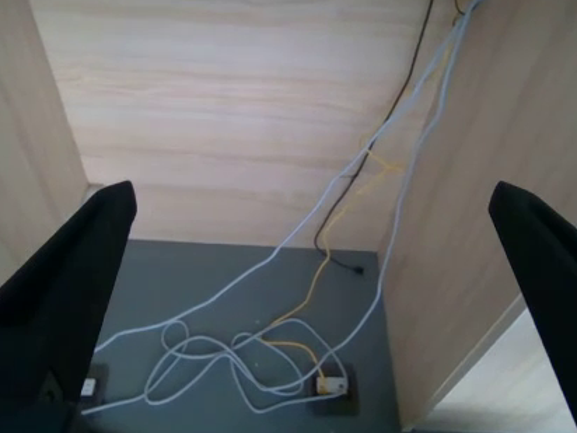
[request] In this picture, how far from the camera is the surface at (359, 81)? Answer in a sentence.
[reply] The depth is 837 millimetres.
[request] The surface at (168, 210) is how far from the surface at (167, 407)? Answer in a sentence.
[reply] My estimate is 425 millimetres.
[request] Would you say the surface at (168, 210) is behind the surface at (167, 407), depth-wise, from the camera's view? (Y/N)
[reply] Y
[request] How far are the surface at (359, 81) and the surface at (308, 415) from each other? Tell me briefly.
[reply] Straight line: 660 millimetres.
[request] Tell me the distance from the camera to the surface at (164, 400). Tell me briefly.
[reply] Roughly 955 millimetres from the viewpoint.
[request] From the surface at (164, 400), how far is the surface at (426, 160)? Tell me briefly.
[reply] 707 millimetres
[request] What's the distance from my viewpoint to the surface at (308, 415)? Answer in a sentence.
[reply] The camera is 955 millimetres from the surface at (308, 415).
